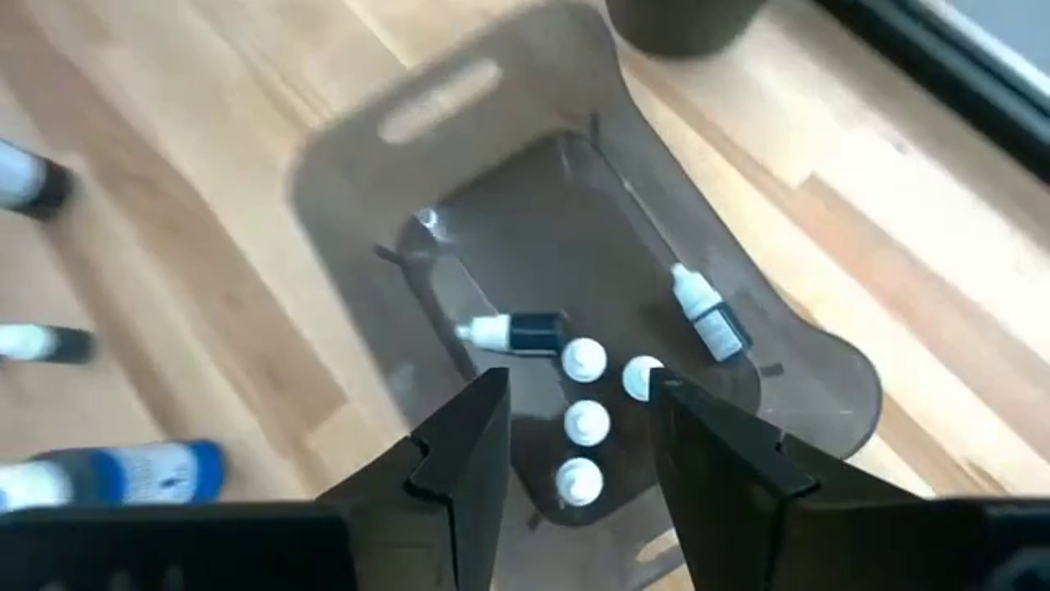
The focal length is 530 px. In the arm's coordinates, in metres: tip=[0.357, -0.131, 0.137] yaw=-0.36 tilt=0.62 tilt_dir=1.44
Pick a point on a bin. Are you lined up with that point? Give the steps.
Bin: at (493, 214)
Spot straight below the gripper: (603, 407)
Gap right in the image ≈ -0.055 m
Gap up in the image ≈ 0.099 m
Image right, in the arm's axes = (cos(yaw), sin(yaw)) = (cos(-0.36), sin(-0.36)) = (0.936, -0.352)
Image up, in the arm's axes = (-sin(yaw), cos(yaw)) = (0.352, 0.936)
Move = gap right × image right + gap up × image up = -0.055 × (0.936, -0.352) + 0.099 × (0.352, 0.936) = (-0.017, 0.112) m
Goal = tip + move = (0.357, -0.131) + (-0.017, 0.112) = (0.340, -0.019) m
Distance to move = √((-0.017)² + 0.112²) = 0.113 m
Lined up (within 0.02 m)? 0.113 ≥ 0.02, so no
